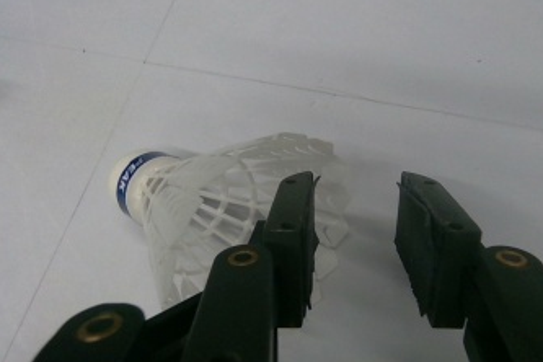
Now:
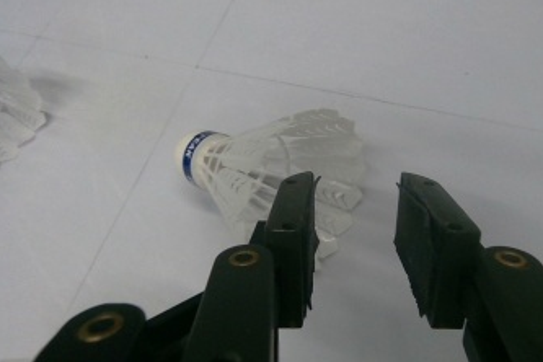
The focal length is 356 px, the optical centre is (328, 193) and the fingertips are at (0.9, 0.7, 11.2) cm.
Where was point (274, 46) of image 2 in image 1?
[238, 32]
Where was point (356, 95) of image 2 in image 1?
[339, 93]
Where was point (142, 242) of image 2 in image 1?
[83, 287]
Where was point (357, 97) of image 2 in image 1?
[341, 95]
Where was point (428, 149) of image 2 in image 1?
[429, 157]
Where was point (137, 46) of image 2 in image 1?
[73, 37]
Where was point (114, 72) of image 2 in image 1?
[47, 71]
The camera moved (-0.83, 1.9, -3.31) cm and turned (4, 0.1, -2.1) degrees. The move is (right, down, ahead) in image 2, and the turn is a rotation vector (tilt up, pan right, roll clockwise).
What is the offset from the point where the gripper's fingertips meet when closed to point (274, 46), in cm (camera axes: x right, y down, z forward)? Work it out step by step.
Match in image 1: (238, 32)
Lens distortion: small
Corrected for the turn = (238, 32) rotated by (-4, -0.1, 2.1) degrees = (245, 58)
Disparity in x = 245 − 274 = -29 px
Pixels from centre = 245 − 328 = -83 px
Depth = (focal length × move right − pixels from centre × move ahead) / disparity = (356 × (-0.83) − (-83) × (-3.31)) / (-29) = (-295.48 − 274.73) / (-29) = -570.21 / (-29) = 19.7 cm
Right of the camera = (x − centre x) × depth / focal length = (274 − 328) × 19.7 / 356 = -3.0 cm
Down from the camera = (y − centre y) × depth / focal length = (46 − 193) × 19.7 / 356 = -8.1 cm
From the fingertips = (right, down, depth) − fingertips = (-3.0, -8.1, 19.7) − (0.9, 0.7, 11.2) = (-3.9, -8.8, 8.5) cm
Between the fingers? no
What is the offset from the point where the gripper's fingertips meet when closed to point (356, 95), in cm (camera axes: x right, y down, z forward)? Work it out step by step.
Match in image 1: (339, 93)
Lens distortion: small
Corrected for the turn = (339, 93) rotated by (-4, -0.1, 2.1) degrees = (341, 120)
Disparity in y = 120 − 95 = 25 px
Pixels from centre = 120 − 193 = -73 px
Depth = (focal length × move down − pixels from centre × move ahead) / disparity = (356 × 1.9 − (-73) × (-3.31)) / 25 = (676.4 − 241.63) / 25 = 434.77 / 25 = 17.4 cm
Right of the camera = (x − centre x) × depth / focal length = (356 − 328) × 17.4 / 356 = 1.4 cm
Down from the camera = (y − centre y) × depth / focal length = (95 − 193) × 17.4 / 356 = -4.8 cm
From the fingertips = (right, down, depth) − fingertips = (1.4, -4.8, 17.4) − (0.9, 0.7, 11.2) = (0.5, -5.5, 6.2) cm
Between the fingers? no
